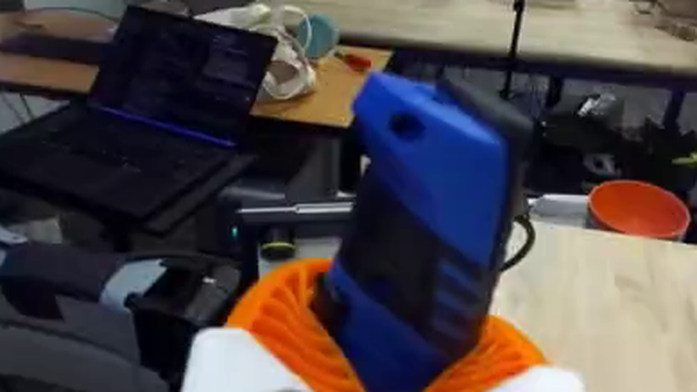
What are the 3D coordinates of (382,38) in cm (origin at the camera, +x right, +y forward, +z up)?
(10.9, 211.8, 50.3)

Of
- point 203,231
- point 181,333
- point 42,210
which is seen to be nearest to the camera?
point 181,333

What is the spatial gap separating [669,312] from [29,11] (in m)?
2.147

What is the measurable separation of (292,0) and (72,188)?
1.644m

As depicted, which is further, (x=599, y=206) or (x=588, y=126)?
(x=588, y=126)

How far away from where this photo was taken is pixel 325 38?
177.8cm

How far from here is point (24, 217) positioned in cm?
237.7

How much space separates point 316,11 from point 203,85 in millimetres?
1299

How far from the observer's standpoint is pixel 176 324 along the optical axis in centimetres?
44.8

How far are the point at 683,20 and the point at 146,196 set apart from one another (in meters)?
2.201

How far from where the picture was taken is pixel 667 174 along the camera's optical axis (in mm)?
2454

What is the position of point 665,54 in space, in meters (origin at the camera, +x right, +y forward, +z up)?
(1.053, 2.175, 0.470)

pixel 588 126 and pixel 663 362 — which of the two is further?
pixel 588 126

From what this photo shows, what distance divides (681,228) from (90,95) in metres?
1.015

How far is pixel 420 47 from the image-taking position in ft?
6.915

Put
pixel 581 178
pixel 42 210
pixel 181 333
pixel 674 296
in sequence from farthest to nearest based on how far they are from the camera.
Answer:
pixel 581 178 → pixel 42 210 → pixel 674 296 → pixel 181 333

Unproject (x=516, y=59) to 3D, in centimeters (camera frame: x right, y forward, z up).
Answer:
(55.1, 215.4, 44.5)

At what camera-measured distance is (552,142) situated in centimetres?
269.3

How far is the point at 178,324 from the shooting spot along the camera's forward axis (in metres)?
0.447

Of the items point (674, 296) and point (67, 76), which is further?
point (67, 76)

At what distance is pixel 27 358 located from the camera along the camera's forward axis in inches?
20.74

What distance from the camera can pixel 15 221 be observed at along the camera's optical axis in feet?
7.725

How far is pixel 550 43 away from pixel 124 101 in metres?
1.554
